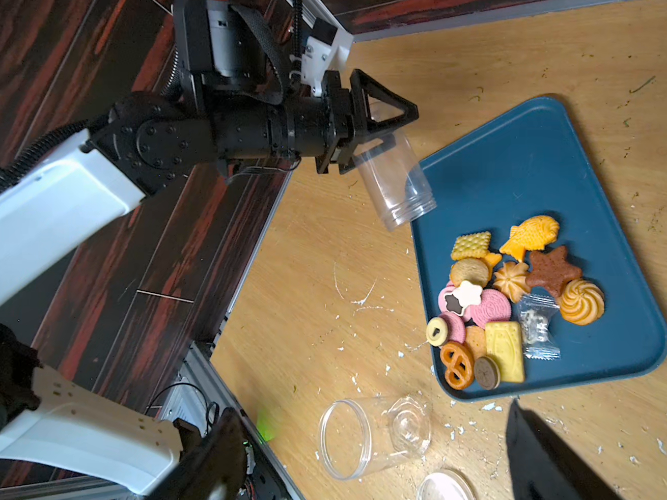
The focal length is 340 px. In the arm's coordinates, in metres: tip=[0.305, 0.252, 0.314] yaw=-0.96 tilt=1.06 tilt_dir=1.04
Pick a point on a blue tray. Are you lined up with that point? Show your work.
Blue tray: at (515, 172)
Going straight down, the gripper lands at: (569, 423)
Error right in the image ≈ -0.001 m
Error up in the image ≈ 0.258 m
Image right, in the arm's axes = (cos(yaw), sin(yaw)) = (cos(-0.96), sin(-0.96)) = (0.574, -0.819)
Image up, in the arm's axes = (-sin(yaw), cos(yaw)) = (0.819, 0.574)
Move = error right × image right + error up × image up = -0.001 × (0.574, -0.819) + 0.258 × (0.819, 0.574) = (0.211, 0.149) m
Target = tip + move = (0.305, 0.252) + (0.211, 0.149) = (0.516, 0.401) m
Distance to move = √(0.211² + 0.149²) = 0.258 m
Lined up (within 0.02 m)? 0.258 ≥ 0.02, so no
